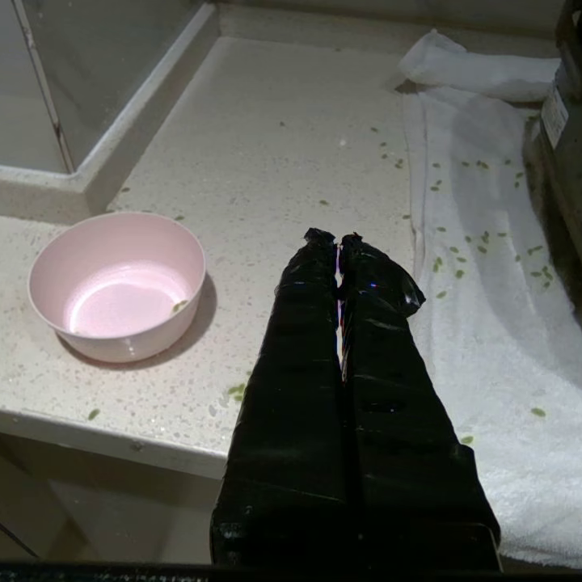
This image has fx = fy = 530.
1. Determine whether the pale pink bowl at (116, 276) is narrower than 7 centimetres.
no
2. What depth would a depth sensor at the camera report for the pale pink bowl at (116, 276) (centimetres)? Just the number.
41.7
